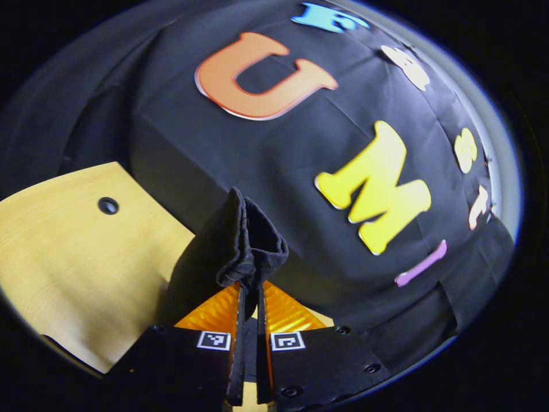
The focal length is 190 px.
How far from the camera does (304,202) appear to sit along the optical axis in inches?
17.75

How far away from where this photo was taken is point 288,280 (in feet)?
1.814

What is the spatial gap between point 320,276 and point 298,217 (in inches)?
10.10

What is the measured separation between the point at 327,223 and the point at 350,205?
0.082 meters

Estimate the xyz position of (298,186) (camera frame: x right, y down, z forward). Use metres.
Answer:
(0.059, -0.054, 0.437)

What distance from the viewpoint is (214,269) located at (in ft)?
0.423

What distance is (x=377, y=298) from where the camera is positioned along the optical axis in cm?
64.0

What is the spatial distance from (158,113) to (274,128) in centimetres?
30.5

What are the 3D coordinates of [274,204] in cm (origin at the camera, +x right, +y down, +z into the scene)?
(0.1, -0.4, 45.2)

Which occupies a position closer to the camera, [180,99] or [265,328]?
[265,328]

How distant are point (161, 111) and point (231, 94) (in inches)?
7.38

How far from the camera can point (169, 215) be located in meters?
0.457

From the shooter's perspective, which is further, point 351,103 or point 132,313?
point 351,103

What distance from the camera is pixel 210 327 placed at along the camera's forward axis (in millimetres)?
68

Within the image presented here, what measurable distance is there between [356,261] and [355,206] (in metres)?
0.212

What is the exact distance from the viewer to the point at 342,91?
36.3cm

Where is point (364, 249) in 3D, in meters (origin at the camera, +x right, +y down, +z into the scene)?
(0.281, 0.150, 0.504)

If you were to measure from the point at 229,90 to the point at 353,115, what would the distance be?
1.032ft

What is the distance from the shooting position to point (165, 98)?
0.331m

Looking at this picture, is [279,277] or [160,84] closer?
[160,84]

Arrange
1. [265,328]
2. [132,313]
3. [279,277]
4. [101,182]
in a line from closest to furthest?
1. [265,328]
2. [132,313]
3. [101,182]
4. [279,277]

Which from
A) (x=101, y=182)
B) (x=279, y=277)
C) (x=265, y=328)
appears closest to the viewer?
(x=265, y=328)

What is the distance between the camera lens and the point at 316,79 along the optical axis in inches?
13.75
